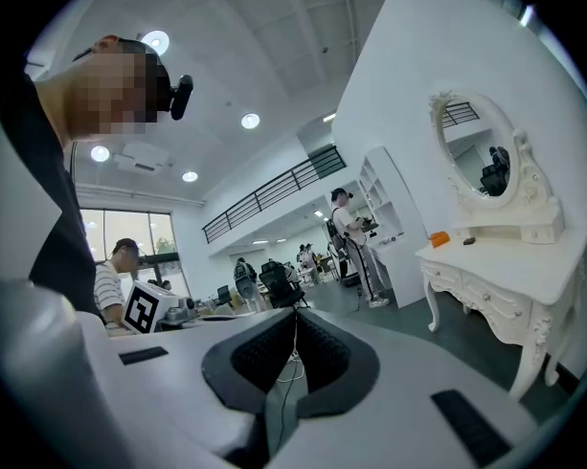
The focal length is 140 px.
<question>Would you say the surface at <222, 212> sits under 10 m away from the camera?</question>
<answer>yep</answer>
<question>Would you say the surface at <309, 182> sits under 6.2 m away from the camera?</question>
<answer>yep</answer>
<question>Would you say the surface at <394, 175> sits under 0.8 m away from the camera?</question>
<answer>nope</answer>
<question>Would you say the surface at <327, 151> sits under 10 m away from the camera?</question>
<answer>yep</answer>
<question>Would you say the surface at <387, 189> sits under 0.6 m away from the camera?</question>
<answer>nope</answer>
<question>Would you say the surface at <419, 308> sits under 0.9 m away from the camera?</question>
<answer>nope</answer>
